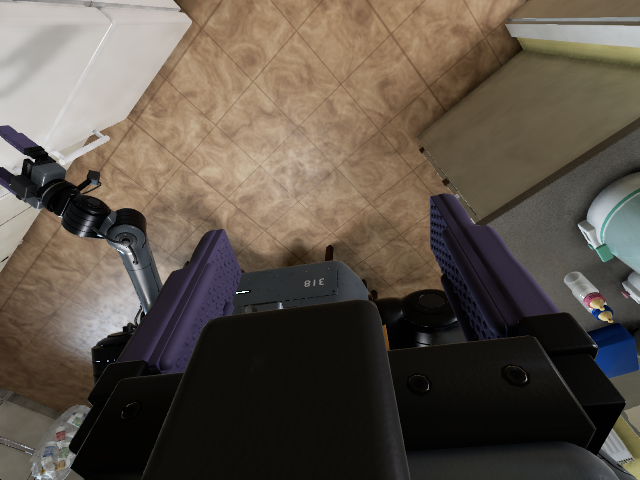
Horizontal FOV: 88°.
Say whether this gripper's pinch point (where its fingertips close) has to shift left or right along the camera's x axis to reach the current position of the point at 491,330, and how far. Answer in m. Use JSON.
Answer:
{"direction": "right", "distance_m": 0.041}

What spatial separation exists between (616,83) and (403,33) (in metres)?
0.851

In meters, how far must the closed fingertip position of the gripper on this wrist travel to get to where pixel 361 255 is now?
2.021

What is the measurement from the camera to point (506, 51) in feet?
4.946

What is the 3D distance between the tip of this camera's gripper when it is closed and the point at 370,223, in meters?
1.893

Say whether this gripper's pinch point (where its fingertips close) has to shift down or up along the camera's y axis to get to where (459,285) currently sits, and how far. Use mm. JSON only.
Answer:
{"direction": "down", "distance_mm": 17}

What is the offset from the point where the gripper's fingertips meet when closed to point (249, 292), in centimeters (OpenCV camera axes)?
(-12.6, 9.2, 41.1)

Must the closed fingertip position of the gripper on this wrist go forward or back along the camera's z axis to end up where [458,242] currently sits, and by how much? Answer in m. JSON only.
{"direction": "back", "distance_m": 0.044}

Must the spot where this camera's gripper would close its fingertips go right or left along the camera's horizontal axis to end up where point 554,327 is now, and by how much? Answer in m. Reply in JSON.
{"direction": "right", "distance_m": 0.051}

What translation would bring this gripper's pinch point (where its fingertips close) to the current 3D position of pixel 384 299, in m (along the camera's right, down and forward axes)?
(0.093, 0.090, 0.336)

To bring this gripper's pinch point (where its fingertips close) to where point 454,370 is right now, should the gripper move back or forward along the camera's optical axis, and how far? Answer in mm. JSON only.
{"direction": "back", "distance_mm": 93}

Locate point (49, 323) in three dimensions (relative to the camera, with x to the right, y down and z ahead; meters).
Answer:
(-2.110, 0.651, 2.571)

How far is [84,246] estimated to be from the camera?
215.5cm

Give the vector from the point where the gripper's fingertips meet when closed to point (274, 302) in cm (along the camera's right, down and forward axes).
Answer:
(-7.1, 9.3, 32.7)

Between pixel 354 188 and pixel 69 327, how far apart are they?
248.2 cm

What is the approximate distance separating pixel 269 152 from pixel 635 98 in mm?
1441

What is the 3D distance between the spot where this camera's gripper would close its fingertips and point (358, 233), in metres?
1.922

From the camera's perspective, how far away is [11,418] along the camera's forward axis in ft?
9.745

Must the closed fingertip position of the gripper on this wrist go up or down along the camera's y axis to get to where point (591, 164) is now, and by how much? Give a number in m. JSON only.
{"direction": "up", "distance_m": 0.196}

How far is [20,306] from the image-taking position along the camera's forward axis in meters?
2.472
